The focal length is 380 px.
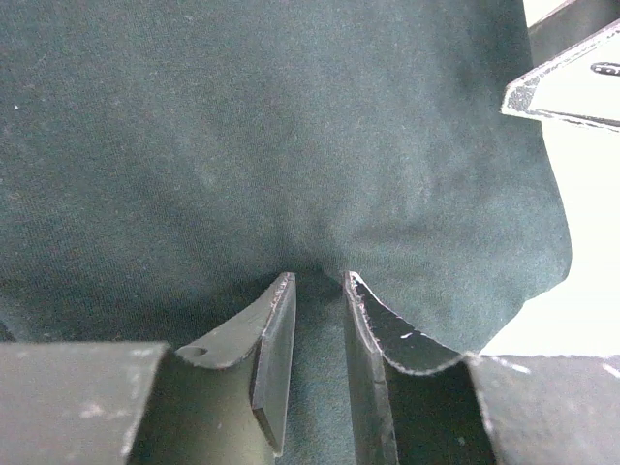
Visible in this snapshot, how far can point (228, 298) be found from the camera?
0.13 metres

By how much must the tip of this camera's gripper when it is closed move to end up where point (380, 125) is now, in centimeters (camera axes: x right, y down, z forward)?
(2.7, -6.5, 1.3)

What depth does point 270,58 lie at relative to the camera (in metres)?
0.14

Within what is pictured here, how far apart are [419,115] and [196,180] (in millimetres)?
108

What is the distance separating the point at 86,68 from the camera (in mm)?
114

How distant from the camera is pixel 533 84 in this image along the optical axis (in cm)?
16.1

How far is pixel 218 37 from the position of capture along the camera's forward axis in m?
0.13

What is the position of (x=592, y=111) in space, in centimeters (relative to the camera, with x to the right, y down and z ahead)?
(11.9, -5.2, 16.0)

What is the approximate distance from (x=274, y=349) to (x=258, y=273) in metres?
0.06

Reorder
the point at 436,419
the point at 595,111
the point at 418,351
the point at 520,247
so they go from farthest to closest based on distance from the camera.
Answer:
the point at 520,247 → the point at 595,111 → the point at 418,351 → the point at 436,419

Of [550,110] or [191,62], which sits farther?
[550,110]

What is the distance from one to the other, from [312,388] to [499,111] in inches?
6.81

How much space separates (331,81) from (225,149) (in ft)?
0.18

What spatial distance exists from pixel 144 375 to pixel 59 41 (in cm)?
12.0

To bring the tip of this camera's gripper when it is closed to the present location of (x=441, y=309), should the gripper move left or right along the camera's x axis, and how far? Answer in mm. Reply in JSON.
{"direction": "right", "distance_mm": 58}

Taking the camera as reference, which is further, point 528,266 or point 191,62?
point 528,266

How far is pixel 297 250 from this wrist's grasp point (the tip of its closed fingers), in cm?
1.7

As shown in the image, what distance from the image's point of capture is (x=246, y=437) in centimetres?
6.4

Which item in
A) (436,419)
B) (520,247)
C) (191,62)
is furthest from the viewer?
(520,247)

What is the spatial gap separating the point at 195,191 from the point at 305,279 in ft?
0.17

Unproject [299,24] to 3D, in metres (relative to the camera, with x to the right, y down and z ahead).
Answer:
(-0.006, -0.082, 0.148)

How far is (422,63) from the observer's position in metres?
0.18

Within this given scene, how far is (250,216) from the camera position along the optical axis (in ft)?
0.44

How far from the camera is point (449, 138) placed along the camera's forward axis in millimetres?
186

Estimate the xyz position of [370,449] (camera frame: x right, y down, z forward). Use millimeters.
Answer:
(11, 43, 75)

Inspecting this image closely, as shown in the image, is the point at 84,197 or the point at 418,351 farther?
the point at 84,197

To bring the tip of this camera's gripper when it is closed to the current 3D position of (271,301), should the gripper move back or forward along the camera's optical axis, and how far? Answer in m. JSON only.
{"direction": "back", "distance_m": 0.039}
